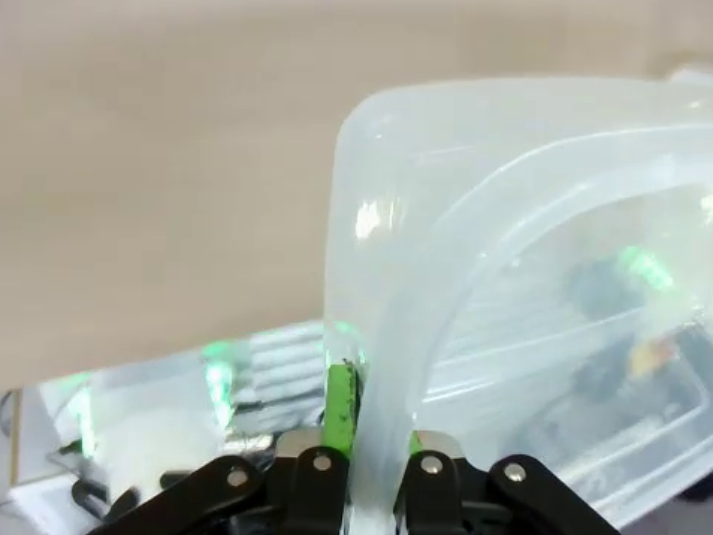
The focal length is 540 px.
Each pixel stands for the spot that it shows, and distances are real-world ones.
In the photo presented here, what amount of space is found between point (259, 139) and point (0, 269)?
19.0 cm

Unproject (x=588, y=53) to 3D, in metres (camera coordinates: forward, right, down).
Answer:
(0.393, 0.191, -0.175)

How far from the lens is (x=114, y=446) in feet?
1.467

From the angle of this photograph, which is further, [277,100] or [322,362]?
[322,362]

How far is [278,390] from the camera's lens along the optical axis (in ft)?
2.059

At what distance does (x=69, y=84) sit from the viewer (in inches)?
10.36

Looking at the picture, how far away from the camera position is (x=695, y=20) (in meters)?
0.421

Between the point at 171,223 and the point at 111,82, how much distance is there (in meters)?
0.100

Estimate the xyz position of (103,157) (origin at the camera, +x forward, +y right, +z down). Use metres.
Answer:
(0.294, -0.150, -0.066)

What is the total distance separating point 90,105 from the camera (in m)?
0.275

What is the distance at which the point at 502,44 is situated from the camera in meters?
0.359

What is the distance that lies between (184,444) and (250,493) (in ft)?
1.299

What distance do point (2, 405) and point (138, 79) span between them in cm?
149.2

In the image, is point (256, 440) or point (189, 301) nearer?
point (189, 301)

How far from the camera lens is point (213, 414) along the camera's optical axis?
20.31 inches

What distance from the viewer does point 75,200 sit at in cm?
30.0

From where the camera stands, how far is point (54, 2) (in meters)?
0.235

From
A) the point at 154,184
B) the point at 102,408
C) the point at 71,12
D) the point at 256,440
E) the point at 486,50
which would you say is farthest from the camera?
the point at 256,440

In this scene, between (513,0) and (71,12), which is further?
(513,0)

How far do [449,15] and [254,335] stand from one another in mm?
273

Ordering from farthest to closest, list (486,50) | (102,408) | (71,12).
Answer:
(102,408) > (486,50) > (71,12)

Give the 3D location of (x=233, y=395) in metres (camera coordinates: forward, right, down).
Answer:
(0.594, -0.138, 0.145)

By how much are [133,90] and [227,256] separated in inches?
5.18
